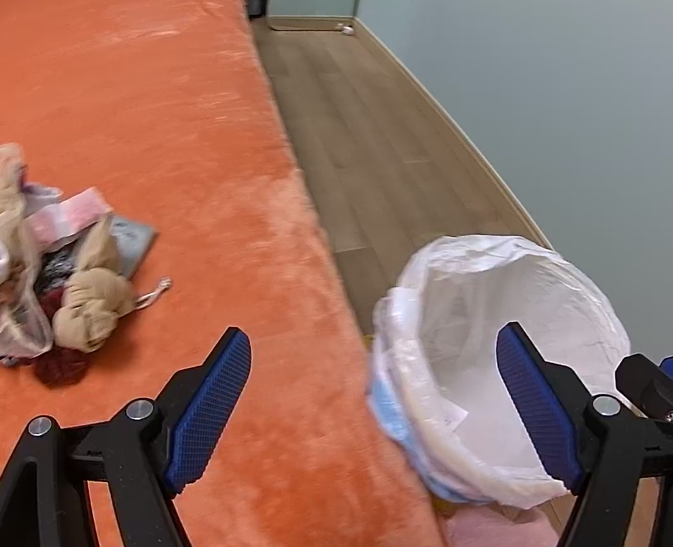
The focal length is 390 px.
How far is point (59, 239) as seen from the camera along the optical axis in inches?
11.47

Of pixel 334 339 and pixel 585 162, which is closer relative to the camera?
pixel 334 339

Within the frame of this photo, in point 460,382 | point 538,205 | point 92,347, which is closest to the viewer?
point 92,347

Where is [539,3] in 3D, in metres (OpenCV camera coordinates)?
(0.569, -0.754, 0.791)

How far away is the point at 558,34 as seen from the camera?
781 millimetres

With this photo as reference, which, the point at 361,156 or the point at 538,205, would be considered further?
the point at 361,156

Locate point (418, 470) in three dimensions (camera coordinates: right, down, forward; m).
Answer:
(0.057, 0.150, 0.260)

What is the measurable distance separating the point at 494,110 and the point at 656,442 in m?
1.274

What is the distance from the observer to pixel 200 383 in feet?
0.298

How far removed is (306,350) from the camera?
12.08 inches

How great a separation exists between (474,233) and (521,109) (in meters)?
0.412

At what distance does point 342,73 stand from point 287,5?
25.41 inches

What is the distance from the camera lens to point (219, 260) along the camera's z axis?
0.340 metres

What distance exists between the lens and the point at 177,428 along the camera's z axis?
0.251 feet

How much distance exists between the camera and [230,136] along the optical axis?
17.26 inches

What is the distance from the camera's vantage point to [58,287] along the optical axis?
273 millimetres

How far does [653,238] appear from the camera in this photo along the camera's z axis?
701mm

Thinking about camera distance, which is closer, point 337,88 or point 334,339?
point 334,339

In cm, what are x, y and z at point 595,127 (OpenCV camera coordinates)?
(66.2, -35.7, 78.0)

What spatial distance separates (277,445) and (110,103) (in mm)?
487

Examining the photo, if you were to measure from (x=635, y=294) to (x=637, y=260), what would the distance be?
93 millimetres

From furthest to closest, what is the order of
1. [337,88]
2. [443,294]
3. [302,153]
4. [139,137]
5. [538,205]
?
1. [337,88]
2. [302,153]
3. [538,205]
4. [139,137]
5. [443,294]

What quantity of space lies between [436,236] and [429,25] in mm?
896
